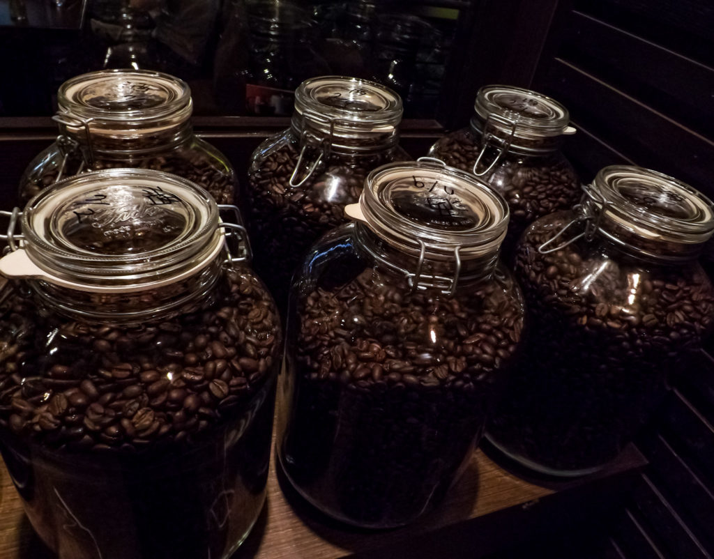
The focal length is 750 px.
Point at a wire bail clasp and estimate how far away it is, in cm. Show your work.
Location: (304, 147)
Edges: (293, 187), (330, 118)
Size in pixels = sqrt((330 - 293)**2 + (187 - 118)**2) = 78 px
Physical size ~ 7.4 cm
Depth = focal length * physical size / size in pixels = 750 * 7.4 / 78 = 71.2 cm
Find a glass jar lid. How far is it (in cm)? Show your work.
Location: (433, 210)
Edges: (361, 195), (505, 228)
Size in pixels = sqrt((505 - 361)**2 + (228 - 195)**2) = 148 px
Physical size ~ 11.5 cm
Depth = focal length * physical size / size in pixels = 750 * 11.5 / 148 = 58.3 cm
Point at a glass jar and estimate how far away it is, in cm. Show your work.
Location: (397, 345)
Edges: (348, 522), (445, 168)
Size in pixels = sqrt((445 - 348)**2 + (522 - 168)**2) = 367 px
Physical size ~ 29.0 cm
Depth = focal length * physical size / size in pixels = 750 * 29.0 / 367 = 59.3 cm
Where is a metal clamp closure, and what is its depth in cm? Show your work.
Location: (423, 278)
Edges: (370, 254), (457, 280)
Size in pixels = sqrt((457 - 370)**2 + (280 - 254)**2) = 91 px
Physical size ~ 6.9 cm
Depth = focal length * physical size / size in pixels = 750 * 6.9 / 91 = 56.9 cm
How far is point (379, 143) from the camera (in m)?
0.714
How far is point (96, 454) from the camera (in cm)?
48.7
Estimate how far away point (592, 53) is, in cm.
79.3
